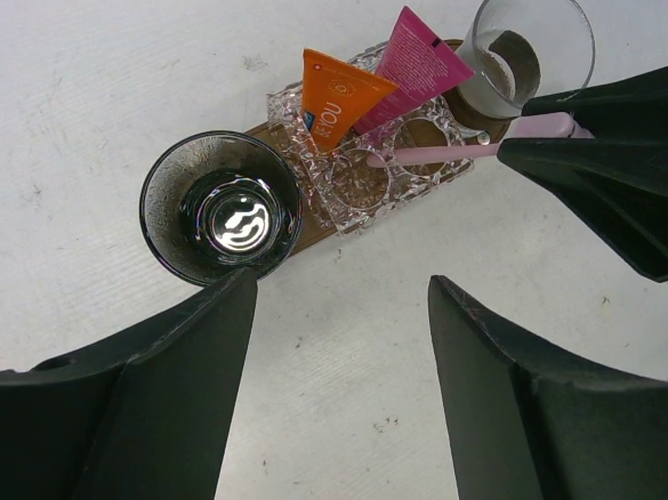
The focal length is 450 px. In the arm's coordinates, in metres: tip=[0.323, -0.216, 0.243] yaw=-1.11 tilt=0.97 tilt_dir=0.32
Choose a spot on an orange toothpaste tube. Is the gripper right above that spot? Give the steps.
Orange toothpaste tube: at (340, 94)
Spot straight below the gripper: (295, 271)
Offset right in the picture ≈ 0.011 m
Offset up in the picture ≈ 0.093 m
Picture right, in the arm's axes = (cos(yaw), sin(yaw)) = (cos(-1.11), sin(-1.11)) = (0.445, -0.896)
Picture up, in the arm's axes = (-sin(yaw), cos(yaw)) = (0.896, 0.445)
Move = offset right × picture right + offset up × picture up = 0.011 × (0.445, -0.896) + 0.093 × (0.896, 0.445) = (0.088, 0.032) m
Goal = tip + move = (0.323, -0.216) + (0.088, 0.032) = (0.411, -0.184) m
Distance to move = √(0.088² + 0.032²) = 0.094 m
Lined up (within 0.02 m)? 0.094 ≥ 0.02, so no
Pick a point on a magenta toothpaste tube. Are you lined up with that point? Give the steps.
Magenta toothpaste tube: at (419, 61)
Spot straight below the gripper: (295, 271)
Offset right in the picture ≈ 0.051 m
Offset up in the picture ≈ 0.111 m
Picture right, in the arm's axes = (cos(yaw), sin(yaw)) = (cos(-1.11), sin(-1.11)) = (0.445, -0.896)
Picture up, in the arm's axes = (-sin(yaw), cos(yaw)) = (0.896, 0.445)
Move = offset right × picture right + offset up × picture up = 0.051 × (0.445, -0.896) + 0.111 × (0.896, 0.445) = (0.122, 0.004) m
Goal = tip + move = (0.323, -0.216) + (0.122, 0.004) = (0.445, -0.212) m
Distance to move = √(0.122² + 0.004²) = 0.122 m
Lined up (within 0.02 m)? 0.122 ≥ 0.02, so no
